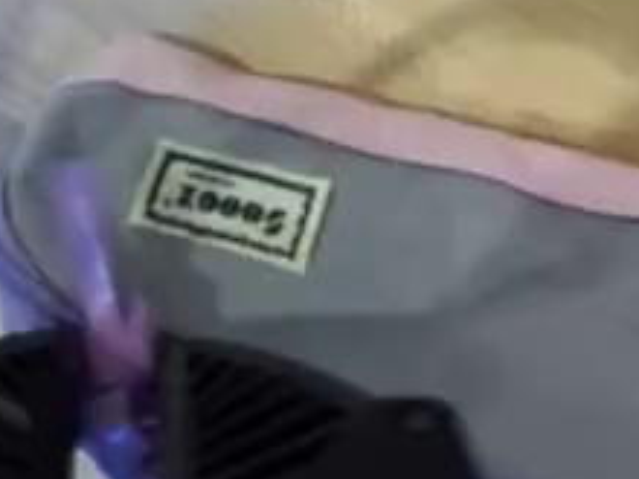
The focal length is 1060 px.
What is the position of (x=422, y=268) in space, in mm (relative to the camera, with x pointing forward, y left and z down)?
(218, -19, 6)

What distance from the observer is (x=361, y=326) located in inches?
8.74

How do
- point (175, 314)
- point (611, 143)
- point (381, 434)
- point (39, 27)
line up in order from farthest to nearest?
1. point (39, 27)
2. point (611, 143)
3. point (175, 314)
4. point (381, 434)

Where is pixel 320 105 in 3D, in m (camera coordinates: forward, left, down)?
(0.250, 0.000, -0.031)

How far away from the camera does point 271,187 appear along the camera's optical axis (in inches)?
8.81

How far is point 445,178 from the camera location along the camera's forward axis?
22.7 centimetres

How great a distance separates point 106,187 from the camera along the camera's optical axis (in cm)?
22.5

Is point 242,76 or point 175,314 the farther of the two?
point 242,76

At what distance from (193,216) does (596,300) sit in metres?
0.079

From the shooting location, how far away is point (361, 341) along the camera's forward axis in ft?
0.729

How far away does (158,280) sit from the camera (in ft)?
0.719

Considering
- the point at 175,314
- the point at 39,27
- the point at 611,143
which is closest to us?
the point at 175,314

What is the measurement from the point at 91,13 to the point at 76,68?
0.60 inches

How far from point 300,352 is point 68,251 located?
52 millimetres

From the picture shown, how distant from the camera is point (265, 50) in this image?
27.2 centimetres

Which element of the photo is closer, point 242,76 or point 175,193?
point 175,193

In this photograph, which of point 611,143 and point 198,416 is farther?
point 611,143

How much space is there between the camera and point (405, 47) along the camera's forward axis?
0.869ft

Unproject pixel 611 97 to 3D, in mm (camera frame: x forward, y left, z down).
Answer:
(257, -64, -32)

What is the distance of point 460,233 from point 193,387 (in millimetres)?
79

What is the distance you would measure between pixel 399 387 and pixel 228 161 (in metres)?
0.059

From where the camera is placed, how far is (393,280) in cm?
21.8
